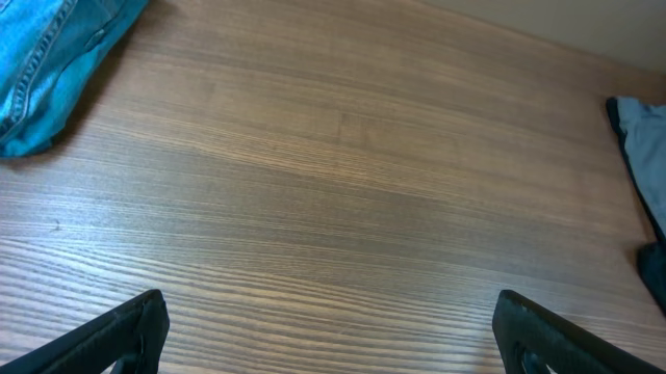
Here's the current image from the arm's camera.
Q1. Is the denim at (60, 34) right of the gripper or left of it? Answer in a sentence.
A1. In this image, the denim at (60, 34) sits on the gripper's left.

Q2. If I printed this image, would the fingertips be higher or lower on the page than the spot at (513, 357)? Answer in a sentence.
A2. The fingertips are higher in the image.

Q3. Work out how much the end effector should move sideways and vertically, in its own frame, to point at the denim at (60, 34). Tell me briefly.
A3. Move 27 cm left and 6 cm up.

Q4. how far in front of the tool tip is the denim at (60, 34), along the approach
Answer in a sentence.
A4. The remaining forward travel before the fingers are even with the denim at (60, 34) is 29 cm.

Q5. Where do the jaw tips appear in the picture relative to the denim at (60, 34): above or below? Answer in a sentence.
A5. In the picture, the jaw tips are below the denim at (60, 34).

